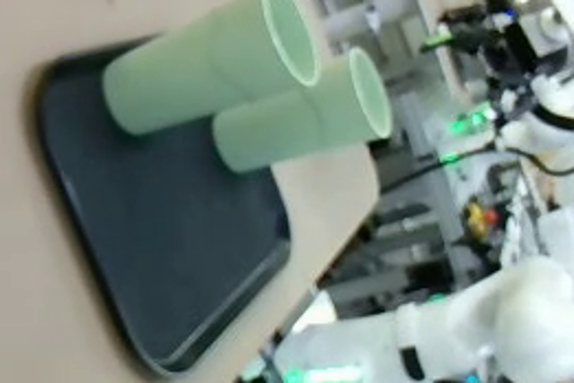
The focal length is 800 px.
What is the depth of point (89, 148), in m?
0.611
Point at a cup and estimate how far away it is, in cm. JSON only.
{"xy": [245, 51], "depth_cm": 56.5}
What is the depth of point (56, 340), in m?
0.518
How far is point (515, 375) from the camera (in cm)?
96.1
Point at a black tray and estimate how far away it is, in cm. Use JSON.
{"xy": [183, 236], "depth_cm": 69.2}
